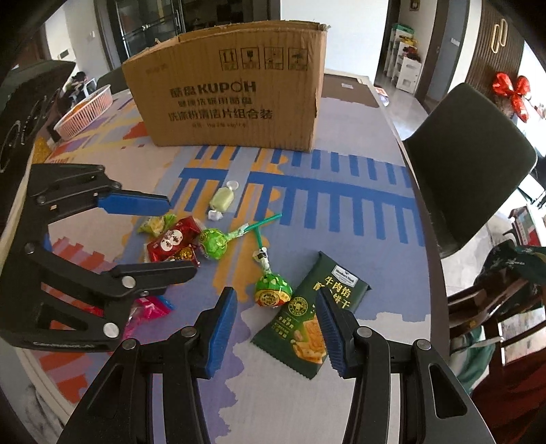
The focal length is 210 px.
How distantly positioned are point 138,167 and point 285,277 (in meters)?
0.26

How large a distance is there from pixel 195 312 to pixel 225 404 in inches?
3.08

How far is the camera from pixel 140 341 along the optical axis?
13.6cm

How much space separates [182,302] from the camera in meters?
0.15

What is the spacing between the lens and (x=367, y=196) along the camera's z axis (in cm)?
20.5

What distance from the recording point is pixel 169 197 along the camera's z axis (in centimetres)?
21.1

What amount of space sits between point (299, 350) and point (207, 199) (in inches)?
6.49

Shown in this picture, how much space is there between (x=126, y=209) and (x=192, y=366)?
0.12 m

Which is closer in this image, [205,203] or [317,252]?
[317,252]

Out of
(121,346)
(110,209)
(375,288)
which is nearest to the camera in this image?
(121,346)

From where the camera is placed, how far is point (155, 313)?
0.458 feet

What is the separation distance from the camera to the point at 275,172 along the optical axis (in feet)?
0.73

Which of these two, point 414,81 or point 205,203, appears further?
point 414,81

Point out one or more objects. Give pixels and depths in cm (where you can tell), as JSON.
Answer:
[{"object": "cardboard box", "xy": [232, 89], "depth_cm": 17.2}, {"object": "dark green biscuit packet", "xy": [307, 318], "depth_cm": 14.0}, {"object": "dark chair", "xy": [468, 164]}, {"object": "pink basket", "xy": [85, 109]}]

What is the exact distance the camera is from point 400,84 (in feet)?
7.23

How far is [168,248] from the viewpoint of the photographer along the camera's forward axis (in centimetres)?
15.9

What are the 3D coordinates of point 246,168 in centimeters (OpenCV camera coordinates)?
(-3.3, -7.6, 22.8)

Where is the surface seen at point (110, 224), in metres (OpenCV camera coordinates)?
(-0.201, -0.013, 0.197)
